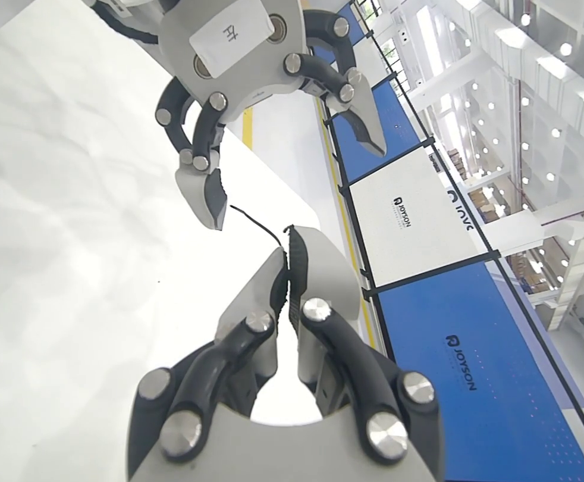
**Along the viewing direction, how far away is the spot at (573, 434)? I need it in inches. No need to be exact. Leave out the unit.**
58

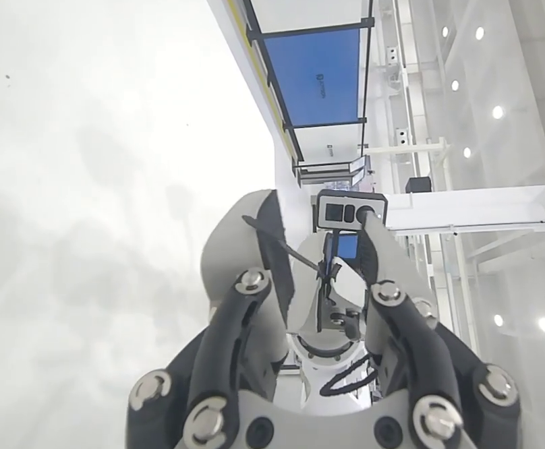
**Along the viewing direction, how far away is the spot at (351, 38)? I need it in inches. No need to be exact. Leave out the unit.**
91

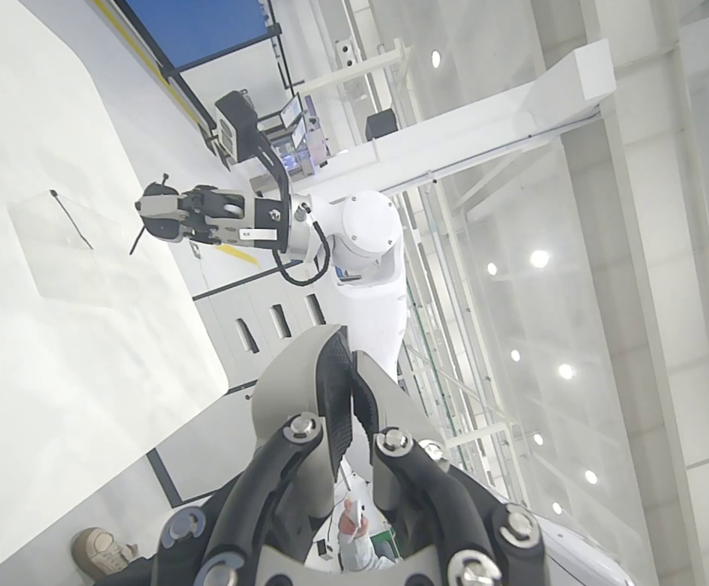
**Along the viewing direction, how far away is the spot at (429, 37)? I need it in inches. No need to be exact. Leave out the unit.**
158

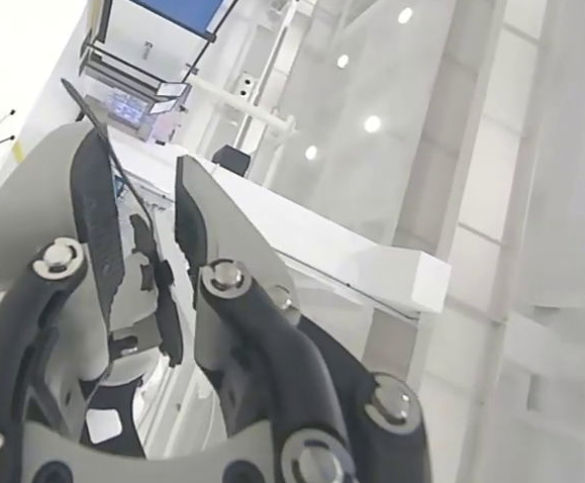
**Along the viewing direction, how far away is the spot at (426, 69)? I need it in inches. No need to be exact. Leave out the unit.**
181

